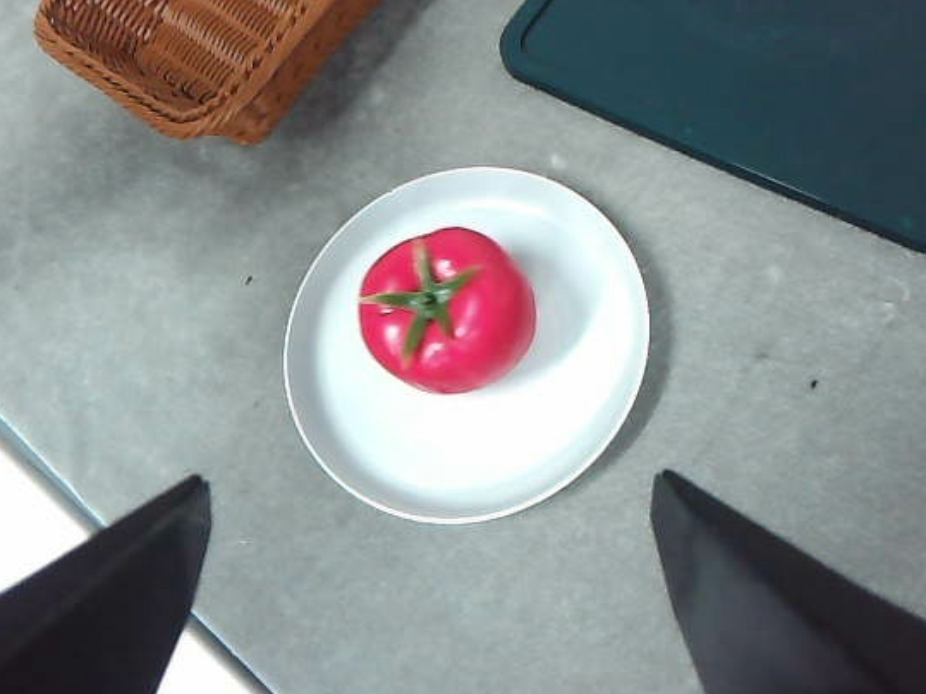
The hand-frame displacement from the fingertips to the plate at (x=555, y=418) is 0.058 m to the right, 0.107 m down and 0.219 m forward.
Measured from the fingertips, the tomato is 0.225 m away.
